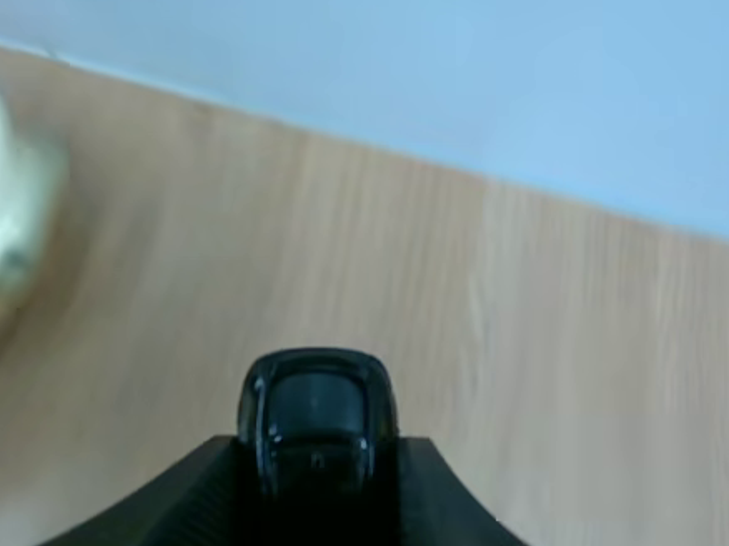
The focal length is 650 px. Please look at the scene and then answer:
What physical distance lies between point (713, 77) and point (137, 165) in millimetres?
227

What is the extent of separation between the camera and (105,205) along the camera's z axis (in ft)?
0.889

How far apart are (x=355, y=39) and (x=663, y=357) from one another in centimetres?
18.2

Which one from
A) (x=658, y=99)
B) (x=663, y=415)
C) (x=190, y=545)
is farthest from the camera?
(x=663, y=415)

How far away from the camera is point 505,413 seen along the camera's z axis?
25.2 centimetres

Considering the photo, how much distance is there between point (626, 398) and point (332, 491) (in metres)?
0.194

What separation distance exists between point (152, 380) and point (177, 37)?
13.7 cm

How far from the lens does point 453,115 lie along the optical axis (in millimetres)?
267

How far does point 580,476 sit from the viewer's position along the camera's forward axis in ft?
0.801

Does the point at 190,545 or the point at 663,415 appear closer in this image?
the point at 190,545

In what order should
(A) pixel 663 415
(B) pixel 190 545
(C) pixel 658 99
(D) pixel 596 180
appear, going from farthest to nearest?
(D) pixel 596 180 → (A) pixel 663 415 → (C) pixel 658 99 → (B) pixel 190 545

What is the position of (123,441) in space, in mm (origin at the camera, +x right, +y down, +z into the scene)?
(-86, 61, 233)

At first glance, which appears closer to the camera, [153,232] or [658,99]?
[658,99]

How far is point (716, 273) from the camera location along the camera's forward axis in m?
0.289

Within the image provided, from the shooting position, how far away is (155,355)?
0.248 metres

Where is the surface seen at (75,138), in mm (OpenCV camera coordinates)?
(-124, -57, 282)

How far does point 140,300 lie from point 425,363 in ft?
0.376

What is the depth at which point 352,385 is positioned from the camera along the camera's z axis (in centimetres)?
10.8

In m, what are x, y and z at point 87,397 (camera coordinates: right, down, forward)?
(-0.101, 0.045, 0.239)

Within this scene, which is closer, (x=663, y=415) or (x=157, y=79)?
(x=663, y=415)

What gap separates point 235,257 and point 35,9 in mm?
131

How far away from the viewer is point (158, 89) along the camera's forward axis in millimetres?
298

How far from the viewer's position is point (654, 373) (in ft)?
0.871
